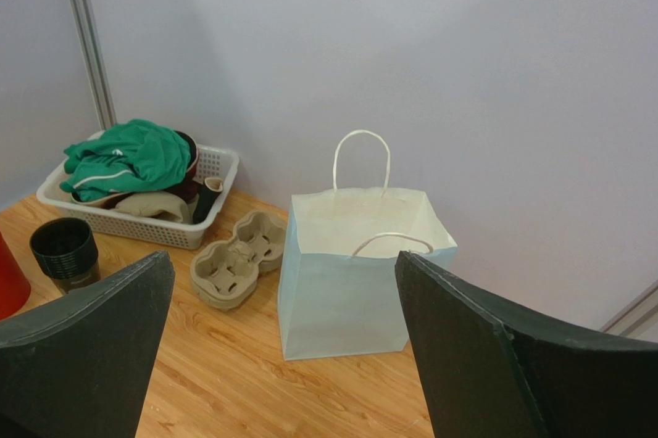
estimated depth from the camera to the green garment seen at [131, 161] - 0.735 metres
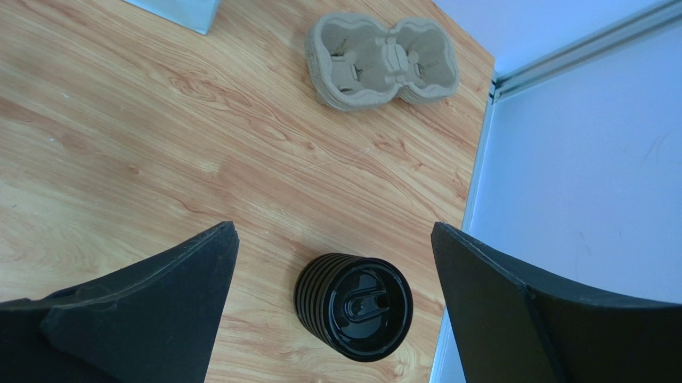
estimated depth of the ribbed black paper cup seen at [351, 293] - 0.317 metres
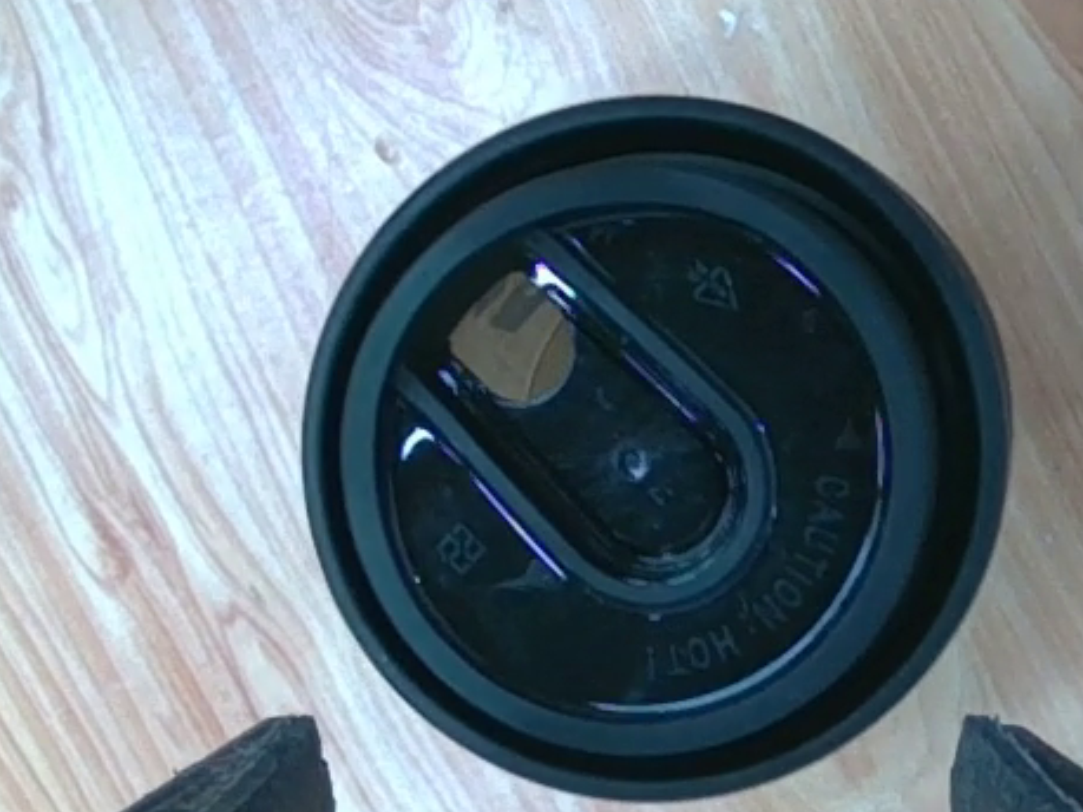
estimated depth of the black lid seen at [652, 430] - 0.184 metres
